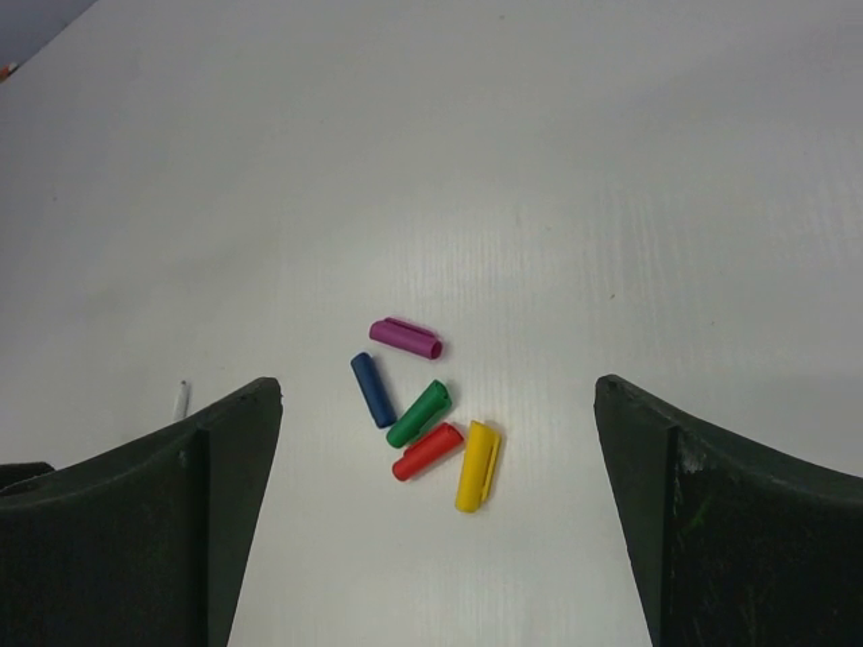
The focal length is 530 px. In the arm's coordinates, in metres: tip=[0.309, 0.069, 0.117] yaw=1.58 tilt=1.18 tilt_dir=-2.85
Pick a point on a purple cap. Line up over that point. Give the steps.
Purple cap: at (391, 330)
Going straight down, the gripper lands at: (568, 404)
Error right in the picture ≈ -0.091 m
Error up in the picture ≈ 0.041 m
Picture right, in the arm's axes = (cos(yaw), sin(yaw)) = (cos(1.58), sin(1.58)) = (-0.009, 1.000)
Picture up, in the arm's axes = (-sin(yaw), cos(yaw)) = (-1.000, -0.009)
Move = error right × picture right + error up × picture up = -0.091 × (-0.009, 1.000) + 0.041 × (-1.000, -0.009) = (-0.040, -0.091) m
Target = tip + move = (0.309, 0.069) + (-0.040, -0.091) = (0.269, -0.022) m
Length of the move = √((-0.040)² + (-0.091)²) = 0.099 m
Lined up before moving (within 0.02 m)? 0.099 ≥ 0.02, so no
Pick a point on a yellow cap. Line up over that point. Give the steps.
Yellow cap: at (483, 441)
Going straight down, the gripper lands at: (568, 404)
Error right in the picture ≈ -0.038 m
Error up in the picture ≈ -0.017 m
Picture right, in the arm's axes = (cos(yaw), sin(yaw)) = (cos(1.58), sin(1.58)) = (-0.009, 1.000)
Picture up, in the arm's axes = (-sin(yaw), cos(yaw)) = (-1.000, -0.009)
Move = error right × picture right + error up × picture up = -0.038 × (-0.009, 1.000) + (-0.017) × (-1.000, -0.009) = (0.017, -0.038) m
Target = tip + move = (0.309, 0.069) + (0.017, -0.038) = (0.326, 0.031) m
Length of the move = √(0.017² + (-0.038)²) = 0.042 m
Lined up before moving (within 0.02 m)? 0.042 ≥ 0.02, so no
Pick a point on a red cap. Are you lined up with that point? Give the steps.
Red cap: at (445, 437)
Going straight down, the gripper lands at: (568, 404)
Error right in the picture ≈ -0.058 m
Error up in the picture ≈ -0.014 m
Picture right, in the arm's axes = (cos(yaw), sin(yaw)) = (cos(1.58), sin(1.58)) = (-0.009, 1.000)
Picture up, in the arm's axes = (-sin(yaw), cos(yaw)) = (-1.000, -0.009)
Move = error right × picture right + error up × picture up = -0.058 × (-0.009, 1.000) + (-0.014) × (-1.000, -0.009) = (0.015, -0.058) m
Target = tip + move = (0.309, 0.069) + (0.015, -0.058) = (0.324, 0.011) m
Length of the move = √(0.015² + (-0.058)²) = 0.060 m
Lined up (within 0.02 m)? 0.060 ≥ 0.02, so no
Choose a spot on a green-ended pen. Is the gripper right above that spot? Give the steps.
Green-ended pen: at (433, 403)
Going straight down, the gripper lands at: (568, 404)
Error right in the picture ≈ -0.065 m
Error up in the picture ≈ 0.002 m
Picture right, in the arm's axes = (cos(yaw), sin(yaw)) = (cos(1.58), sin(1.58)) = (-0.009, 1.000)
Picture up, in the arm's axes = (-sin(yaw), cos(yaw)) = (-1.000, -0.009)
Move = error right × picture right + error up × picture up = -0.065 × (-0.009, 1.000) + 0.002 × (-1.000, -0.009) = (-0.001, -0.065) m
Target = tip + move = (0.309, 0.069) + (-0.001, -0.065) = (0.308, 0.004) m
Length of the move = √((-0.001)² + (-0.065)²) = 0.065 m
Lined up (within 0.02 m)? 0.065 ≥ 0.02, so no
